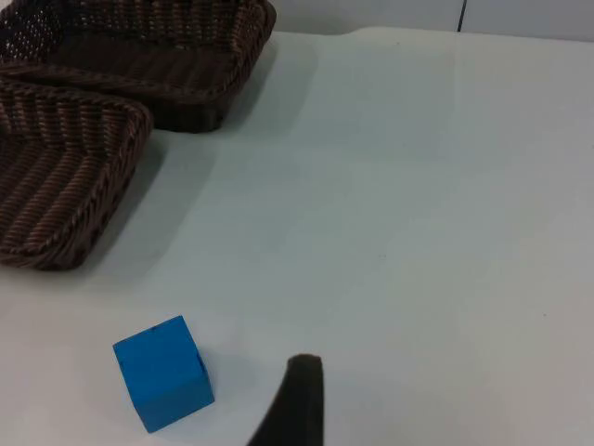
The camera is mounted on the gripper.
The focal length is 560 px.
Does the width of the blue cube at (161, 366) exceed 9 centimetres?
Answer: No
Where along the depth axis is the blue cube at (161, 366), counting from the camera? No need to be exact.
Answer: 15 inches
